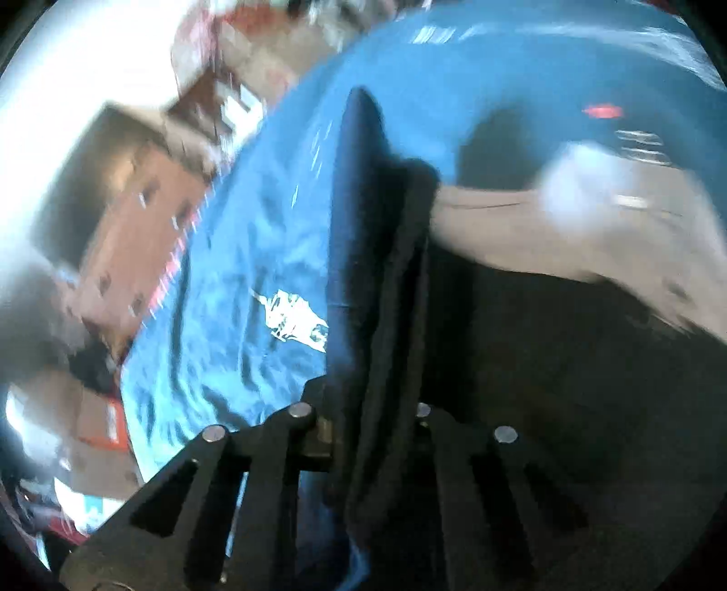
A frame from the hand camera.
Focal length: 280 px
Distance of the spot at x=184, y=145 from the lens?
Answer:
Measured from the camera, the spot at x=184, y=145 is 108.6 cm away.
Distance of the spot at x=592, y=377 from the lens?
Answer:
Measured from the camera, the spot at x=592, y=377 is 10.0 cm away.
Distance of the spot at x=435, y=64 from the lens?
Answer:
Measured from the camera, the spot at x=435, y=64 is 28.4 cm away.
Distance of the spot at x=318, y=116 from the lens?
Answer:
Measured from the camera, the spot at x=318, y=116 is 38.7 cm away.
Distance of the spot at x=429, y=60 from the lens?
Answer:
Measured from the camera, the spot at x=429, y=60 is 29.8 cm away.
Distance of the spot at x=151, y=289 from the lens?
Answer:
Measured from the camera, the spot at x=151, y=289 is 90.3 cm away.
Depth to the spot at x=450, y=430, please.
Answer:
The depth of the spot at x=450, y=430 is 7.3 cm.
